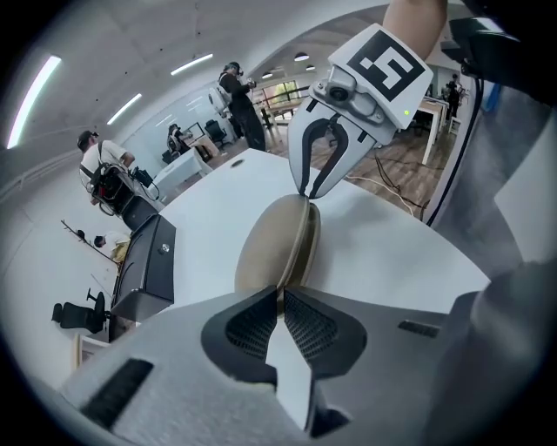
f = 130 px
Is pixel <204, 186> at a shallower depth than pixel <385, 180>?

Yep

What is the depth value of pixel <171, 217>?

Approx. 40.8cm

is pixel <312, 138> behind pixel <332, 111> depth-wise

Yep

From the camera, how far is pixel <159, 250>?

Approx. 22.9cm

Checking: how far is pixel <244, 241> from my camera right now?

Approx. 23.8cm

